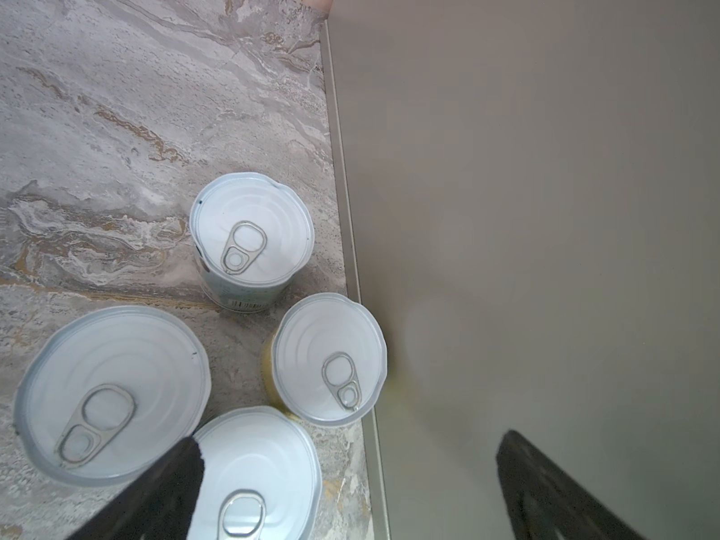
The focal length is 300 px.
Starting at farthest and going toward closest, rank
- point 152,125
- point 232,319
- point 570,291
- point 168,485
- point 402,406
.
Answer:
point 152,125
point 232,319
point 402,406
point 570,291
point 168,485

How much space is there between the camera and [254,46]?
316 mm

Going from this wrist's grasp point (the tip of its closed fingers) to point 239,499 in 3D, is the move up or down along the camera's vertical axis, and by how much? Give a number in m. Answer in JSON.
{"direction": "down", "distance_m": 0.052}

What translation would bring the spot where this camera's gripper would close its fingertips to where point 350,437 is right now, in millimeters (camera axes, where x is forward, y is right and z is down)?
(140, -4, 68)

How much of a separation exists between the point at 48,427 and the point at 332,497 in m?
0.172

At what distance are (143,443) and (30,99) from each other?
0.248 m

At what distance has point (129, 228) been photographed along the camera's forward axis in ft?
0.698

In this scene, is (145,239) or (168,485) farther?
(145,239)

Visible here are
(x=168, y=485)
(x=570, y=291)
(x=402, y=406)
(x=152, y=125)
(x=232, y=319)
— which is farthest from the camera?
(x=152, y=125)

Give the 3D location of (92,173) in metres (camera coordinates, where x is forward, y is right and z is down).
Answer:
(0.214, -0.194, -0.066)

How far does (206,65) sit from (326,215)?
17.3cm

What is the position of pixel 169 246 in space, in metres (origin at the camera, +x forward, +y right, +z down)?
(0.220, -0.142, -0.016)

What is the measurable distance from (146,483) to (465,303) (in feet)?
0.448

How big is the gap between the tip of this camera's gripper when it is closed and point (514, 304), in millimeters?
87

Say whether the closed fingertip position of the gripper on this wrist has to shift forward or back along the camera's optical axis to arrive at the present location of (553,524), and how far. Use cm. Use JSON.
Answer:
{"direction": "back", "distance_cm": 2.2}

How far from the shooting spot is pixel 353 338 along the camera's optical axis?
0.193 metres

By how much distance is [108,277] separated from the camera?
0.649 feet

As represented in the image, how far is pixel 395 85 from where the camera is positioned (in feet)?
0.698

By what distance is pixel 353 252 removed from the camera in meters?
0.268

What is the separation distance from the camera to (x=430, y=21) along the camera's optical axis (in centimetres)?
18.0

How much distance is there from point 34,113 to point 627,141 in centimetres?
34.0

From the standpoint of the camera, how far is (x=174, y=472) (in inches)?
3.00

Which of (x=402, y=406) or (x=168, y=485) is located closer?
(x=168, y=485)

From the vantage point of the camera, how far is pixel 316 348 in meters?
0.183

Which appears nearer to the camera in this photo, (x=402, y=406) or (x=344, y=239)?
(x=402, y=406)

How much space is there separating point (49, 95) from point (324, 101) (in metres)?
0.228

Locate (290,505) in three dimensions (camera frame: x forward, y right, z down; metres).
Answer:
(0.151, -0.036, 0.113)
